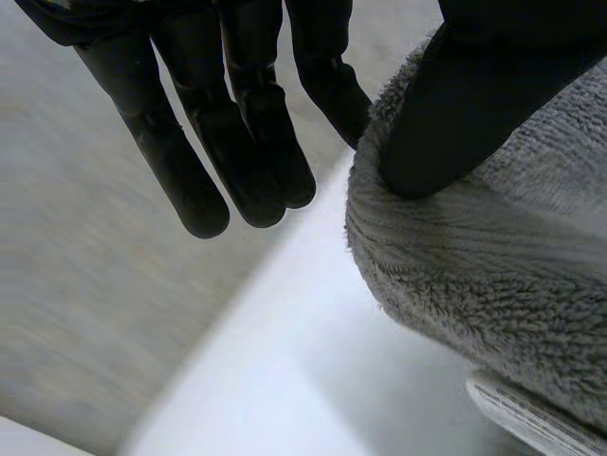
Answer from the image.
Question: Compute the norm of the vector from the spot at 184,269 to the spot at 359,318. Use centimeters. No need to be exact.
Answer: That's roughly 32 cm.

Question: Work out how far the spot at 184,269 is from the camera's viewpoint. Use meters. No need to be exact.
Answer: Its depth is about 0.55 m.

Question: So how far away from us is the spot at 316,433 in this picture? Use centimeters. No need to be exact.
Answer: 28 cm from the camera.

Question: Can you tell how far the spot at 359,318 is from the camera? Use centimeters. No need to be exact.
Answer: Depth: 34 cm.

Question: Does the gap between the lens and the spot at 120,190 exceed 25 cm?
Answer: Yes

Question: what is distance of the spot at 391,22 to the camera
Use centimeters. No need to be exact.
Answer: That's 65 cm.

